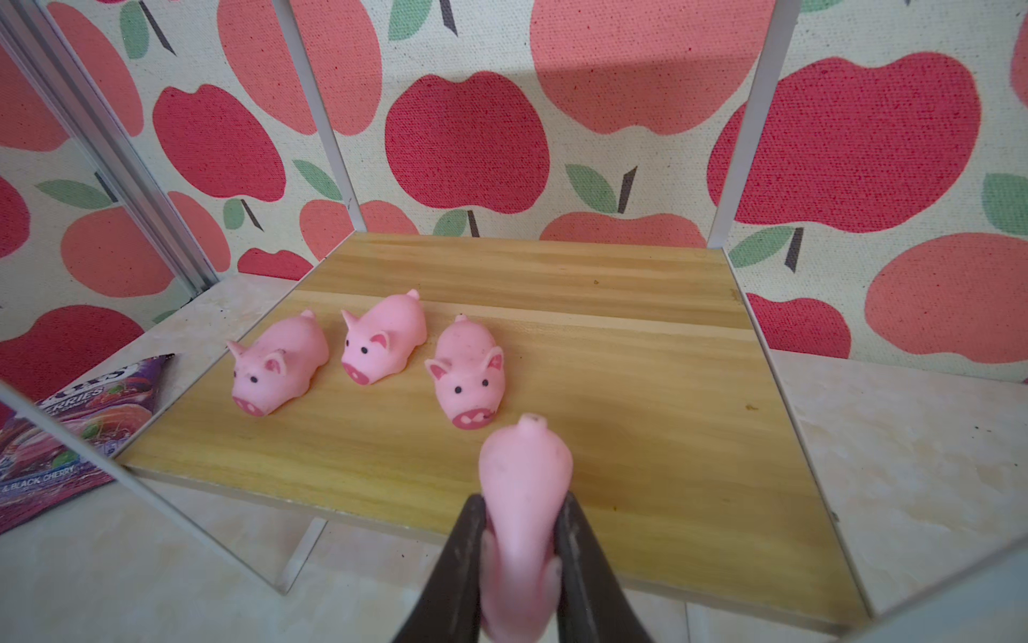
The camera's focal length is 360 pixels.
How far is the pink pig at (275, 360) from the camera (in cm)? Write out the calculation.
Actual size ≈ 3.3 cm
Opposite edges: (264, 331), (291, 398)
Size in pixels = √((291 - 264)² + (398 - 331)²) = 72 px
Depth = focal length × actual size / size in pixels = 360 × 3.3 / 72 = 16.5 cm
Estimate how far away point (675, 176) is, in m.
0.349
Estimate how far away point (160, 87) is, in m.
0.431
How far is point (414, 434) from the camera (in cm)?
15.9
